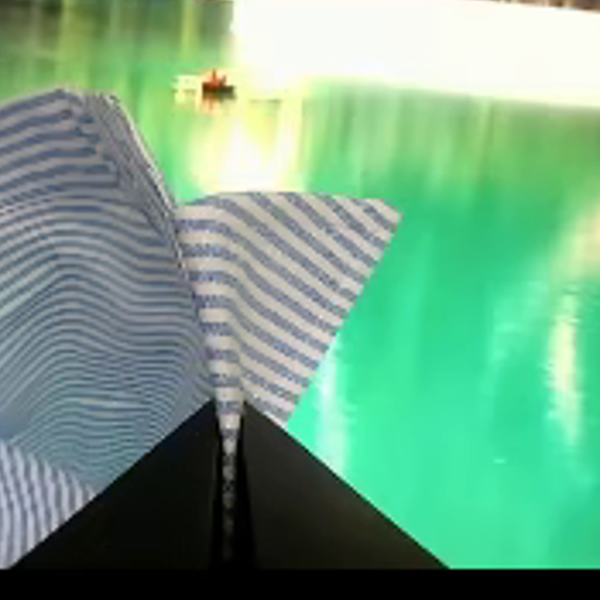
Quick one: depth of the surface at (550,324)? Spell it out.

Thirty-six centimetres

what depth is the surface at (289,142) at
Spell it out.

Thirty-six centimetres

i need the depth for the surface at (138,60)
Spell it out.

Thirty-six centimetres

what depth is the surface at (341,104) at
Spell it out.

Thirty-six centimetres

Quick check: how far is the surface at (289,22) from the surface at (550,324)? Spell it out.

Eighteen centimetres

